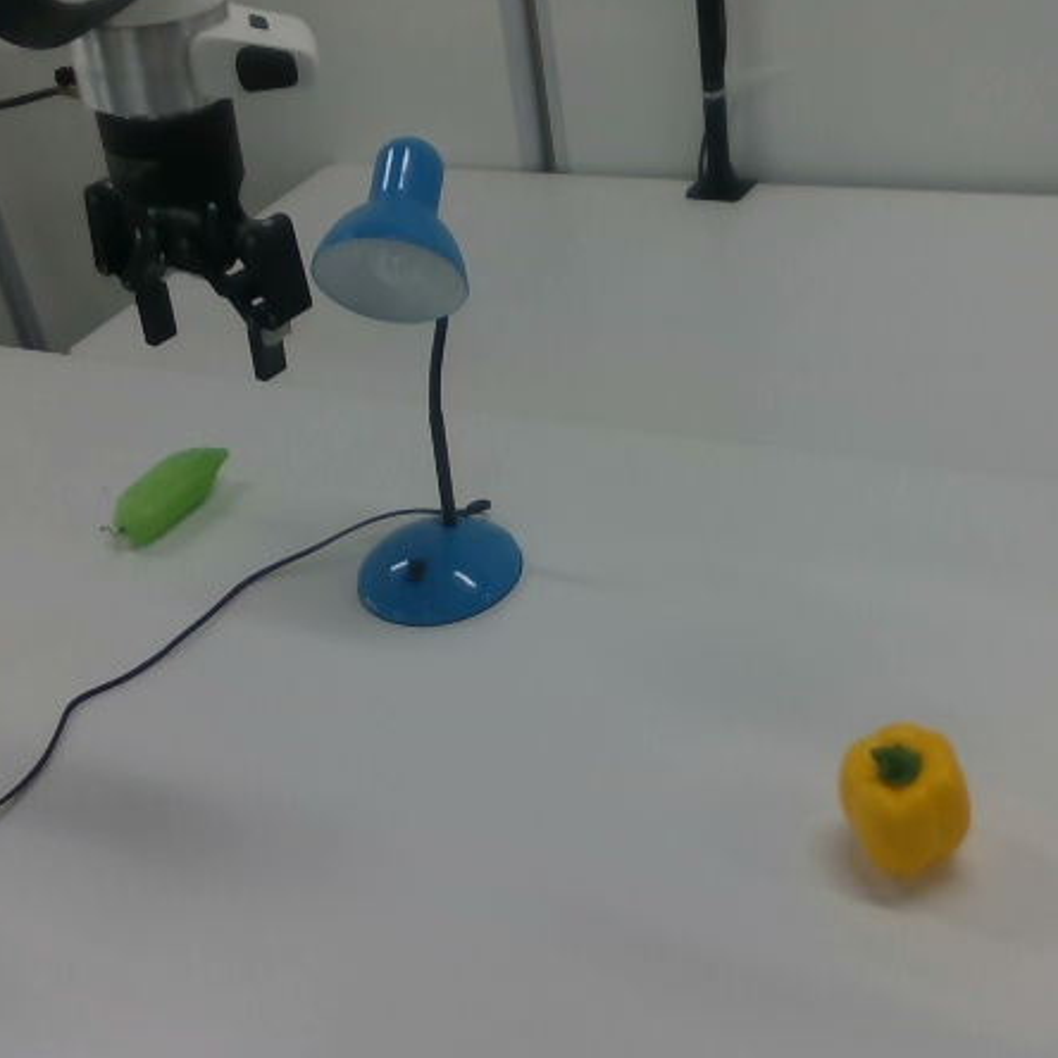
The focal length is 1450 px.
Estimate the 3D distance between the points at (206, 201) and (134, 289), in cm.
11.0
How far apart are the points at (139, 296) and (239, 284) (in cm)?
9.2
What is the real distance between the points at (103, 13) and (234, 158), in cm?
13.4
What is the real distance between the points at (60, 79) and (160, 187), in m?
0.077
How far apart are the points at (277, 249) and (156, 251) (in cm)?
8.7
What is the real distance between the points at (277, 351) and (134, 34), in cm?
19.9
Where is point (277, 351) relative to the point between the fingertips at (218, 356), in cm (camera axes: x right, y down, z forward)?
4.4, 0.1, -3.9
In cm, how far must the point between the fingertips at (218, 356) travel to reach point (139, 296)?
6.0
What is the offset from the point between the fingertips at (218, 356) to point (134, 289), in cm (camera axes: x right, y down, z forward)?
-4.9, -4.0, -0.9
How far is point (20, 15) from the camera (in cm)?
66.2
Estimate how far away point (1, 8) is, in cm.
65.6
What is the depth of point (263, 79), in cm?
78.3
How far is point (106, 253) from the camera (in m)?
0.889
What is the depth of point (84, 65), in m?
0.763
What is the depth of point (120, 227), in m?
0.884
